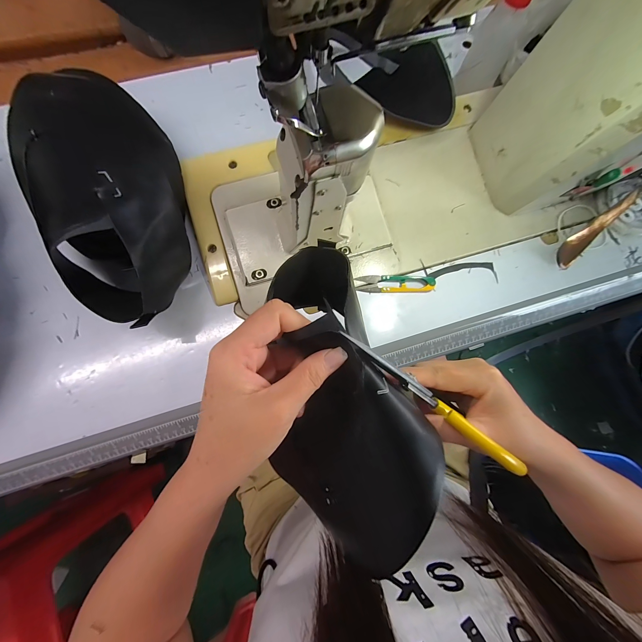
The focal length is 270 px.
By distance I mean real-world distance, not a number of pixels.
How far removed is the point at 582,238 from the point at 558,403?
1.01 m

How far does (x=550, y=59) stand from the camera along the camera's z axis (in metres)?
0.26

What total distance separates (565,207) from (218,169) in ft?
1.58

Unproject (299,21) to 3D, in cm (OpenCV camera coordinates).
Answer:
(-0.8, -11.2, 10.2)

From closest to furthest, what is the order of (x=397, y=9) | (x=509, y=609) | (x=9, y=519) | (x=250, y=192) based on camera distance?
(x=397, y=9)
(x=509, y=609)
(x=250, y=192)
(x=9, y=519)

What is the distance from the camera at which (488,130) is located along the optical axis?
349mm

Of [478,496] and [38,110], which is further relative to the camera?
[478,496]

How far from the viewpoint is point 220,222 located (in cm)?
35.1

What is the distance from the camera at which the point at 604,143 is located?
0.809ft

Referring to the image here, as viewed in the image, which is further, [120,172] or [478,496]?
[478,496]

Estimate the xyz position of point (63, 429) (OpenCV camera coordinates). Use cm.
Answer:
(-29.7, 12.5, 31.4)

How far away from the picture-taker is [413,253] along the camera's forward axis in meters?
0.37

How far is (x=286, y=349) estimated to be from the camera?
0.19 metres

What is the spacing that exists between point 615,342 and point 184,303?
4.218 feet

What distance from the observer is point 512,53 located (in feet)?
1.16

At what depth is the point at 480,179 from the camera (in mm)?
381

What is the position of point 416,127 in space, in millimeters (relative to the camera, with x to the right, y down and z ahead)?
(130, -264, 373)

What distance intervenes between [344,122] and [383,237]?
0.19 metres

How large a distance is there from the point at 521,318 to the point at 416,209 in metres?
0.20

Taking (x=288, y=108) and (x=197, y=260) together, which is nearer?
(x=288, y=108)

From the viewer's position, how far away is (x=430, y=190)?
372 mm

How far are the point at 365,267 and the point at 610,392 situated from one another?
1.22 m

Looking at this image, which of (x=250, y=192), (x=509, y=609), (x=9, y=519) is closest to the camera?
(x=509, y=609)
